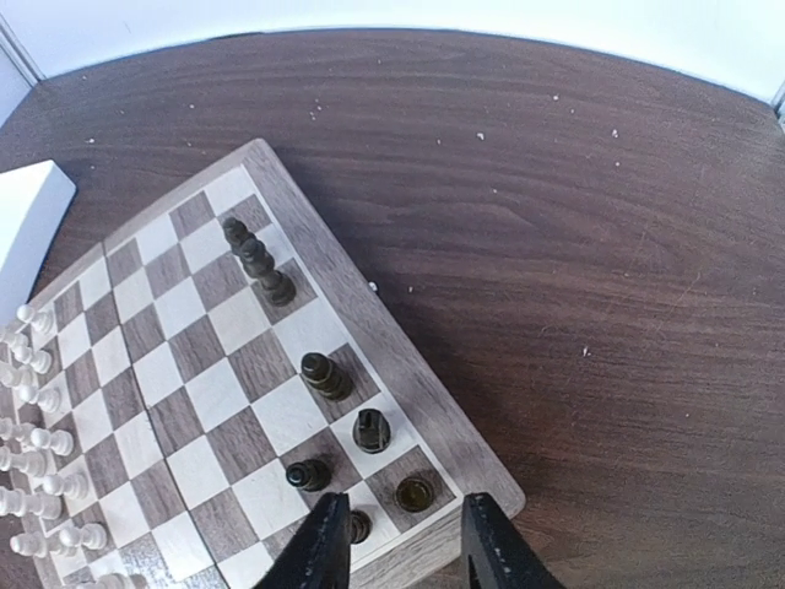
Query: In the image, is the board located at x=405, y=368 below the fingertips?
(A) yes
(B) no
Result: (B) no
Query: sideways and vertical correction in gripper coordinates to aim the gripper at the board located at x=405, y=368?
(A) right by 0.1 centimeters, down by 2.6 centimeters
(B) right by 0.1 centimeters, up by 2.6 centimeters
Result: (A) right by 0.1 centimeters, down by 2.6 centimeters
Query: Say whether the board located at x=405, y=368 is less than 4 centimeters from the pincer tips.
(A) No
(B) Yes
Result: (A) No
